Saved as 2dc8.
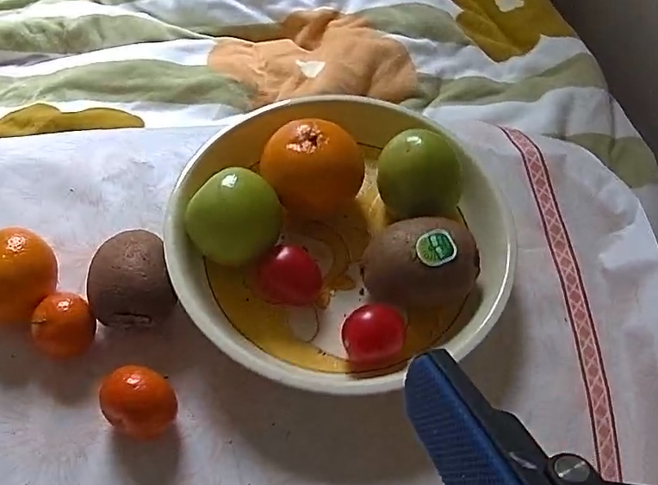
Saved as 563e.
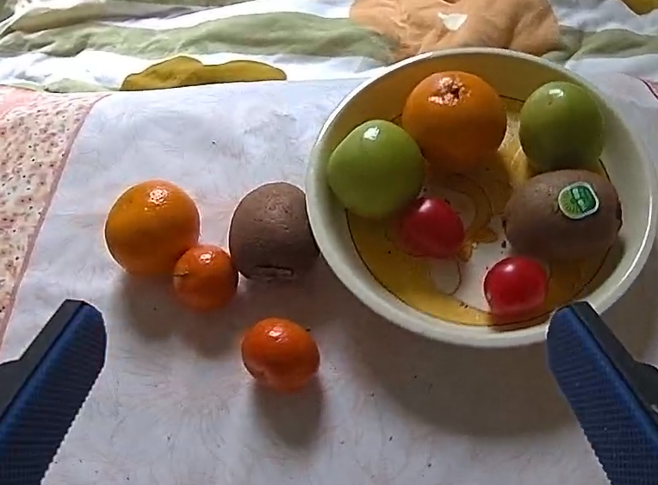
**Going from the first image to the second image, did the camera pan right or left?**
left

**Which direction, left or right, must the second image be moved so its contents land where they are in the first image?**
left

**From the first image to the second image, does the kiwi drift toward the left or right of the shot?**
right

